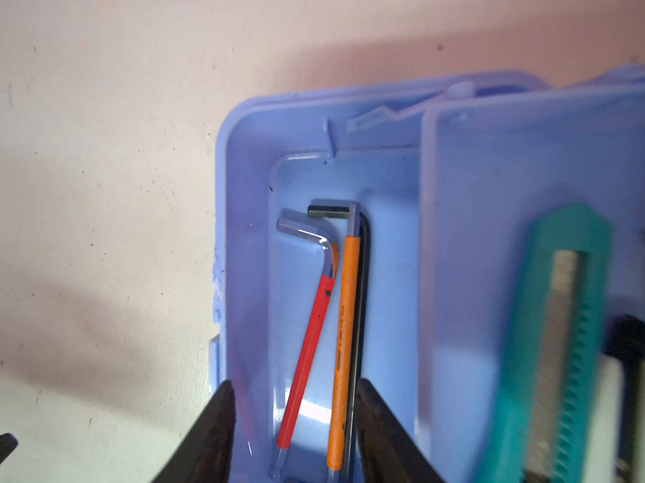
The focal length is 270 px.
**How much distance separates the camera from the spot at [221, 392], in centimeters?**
I'd say 8.2 cm.

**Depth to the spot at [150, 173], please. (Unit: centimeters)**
Somewhere near 21.8 cm.

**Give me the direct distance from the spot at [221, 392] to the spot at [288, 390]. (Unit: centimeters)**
14.2 cm

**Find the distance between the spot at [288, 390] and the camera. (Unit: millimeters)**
It's about 209 mm away.

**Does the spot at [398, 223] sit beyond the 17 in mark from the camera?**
No

